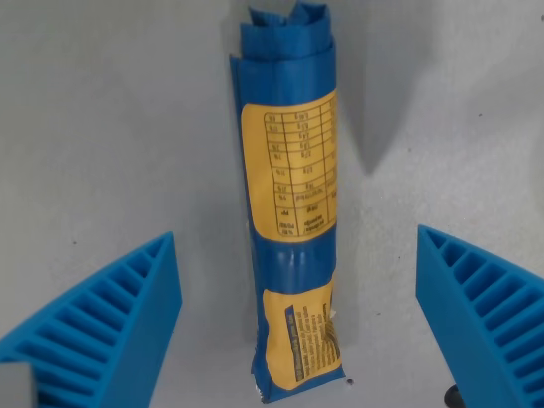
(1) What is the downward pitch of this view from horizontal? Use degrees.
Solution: 66 degrees.
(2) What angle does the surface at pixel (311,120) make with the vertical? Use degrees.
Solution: 72 degrees.
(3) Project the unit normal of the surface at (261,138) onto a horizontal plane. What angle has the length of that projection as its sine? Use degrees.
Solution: 30 degrees.
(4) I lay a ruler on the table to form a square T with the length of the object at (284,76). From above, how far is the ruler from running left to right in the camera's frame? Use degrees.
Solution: 7 degrees.
